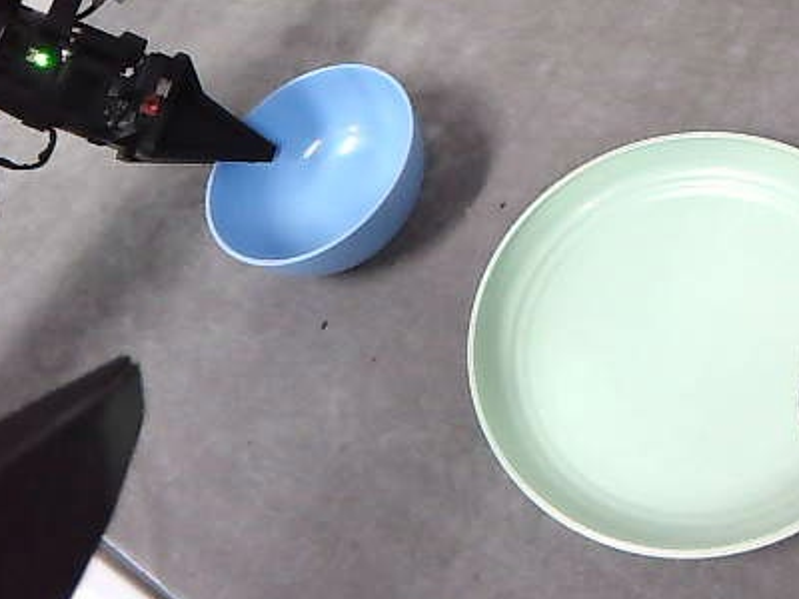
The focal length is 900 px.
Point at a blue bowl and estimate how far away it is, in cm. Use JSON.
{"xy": [316, 210], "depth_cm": 53.9}
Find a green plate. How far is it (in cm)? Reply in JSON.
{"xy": [662, 294], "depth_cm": 42.5}
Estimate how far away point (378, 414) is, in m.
0.458
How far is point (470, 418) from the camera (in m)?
0.437
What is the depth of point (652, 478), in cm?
38.3
